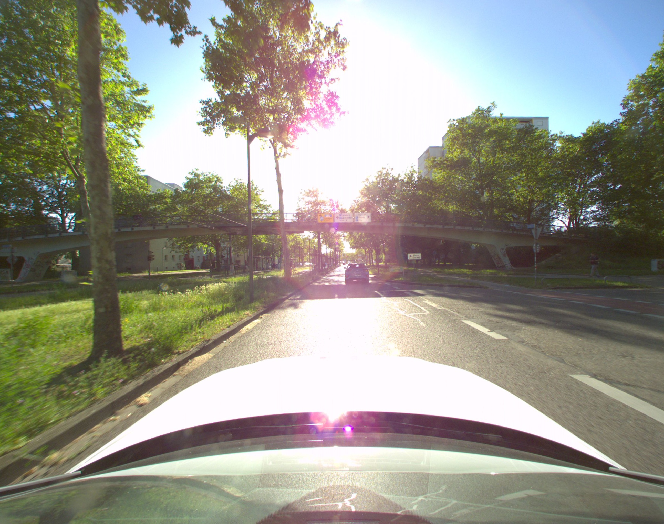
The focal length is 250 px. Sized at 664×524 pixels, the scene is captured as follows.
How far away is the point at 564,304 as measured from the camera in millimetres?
7876

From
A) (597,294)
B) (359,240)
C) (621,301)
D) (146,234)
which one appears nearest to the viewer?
(621,301)

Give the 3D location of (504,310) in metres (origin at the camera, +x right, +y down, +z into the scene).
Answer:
(4.76, 1.42, 7.06)

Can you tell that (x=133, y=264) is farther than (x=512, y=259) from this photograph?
Yes

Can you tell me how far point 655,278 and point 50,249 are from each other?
50737 millimetres

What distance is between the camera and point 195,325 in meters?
4.31

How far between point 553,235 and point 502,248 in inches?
209

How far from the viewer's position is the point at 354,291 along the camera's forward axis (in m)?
12.8

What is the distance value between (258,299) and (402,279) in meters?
11.1

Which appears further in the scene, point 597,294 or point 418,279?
point 418,279

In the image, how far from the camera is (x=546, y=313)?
657 cm

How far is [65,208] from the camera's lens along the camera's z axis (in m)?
32.6

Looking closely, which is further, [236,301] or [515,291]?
[515,291]

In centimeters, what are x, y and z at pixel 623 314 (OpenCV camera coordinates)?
(744, 137, 645)

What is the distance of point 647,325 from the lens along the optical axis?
5.33 meters

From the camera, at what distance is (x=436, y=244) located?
48640mm

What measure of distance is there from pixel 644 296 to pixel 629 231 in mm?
22528

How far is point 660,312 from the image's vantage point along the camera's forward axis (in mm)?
6597

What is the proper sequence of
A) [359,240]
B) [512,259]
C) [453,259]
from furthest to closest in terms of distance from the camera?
[359,240]
[453,259]
[512,259]

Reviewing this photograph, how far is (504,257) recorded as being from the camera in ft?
93.4

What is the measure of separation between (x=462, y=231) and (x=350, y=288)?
65.0ft

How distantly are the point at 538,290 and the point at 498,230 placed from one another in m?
17.6

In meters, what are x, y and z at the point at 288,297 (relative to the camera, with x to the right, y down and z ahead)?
(-2.08, 1.60, 10.79)
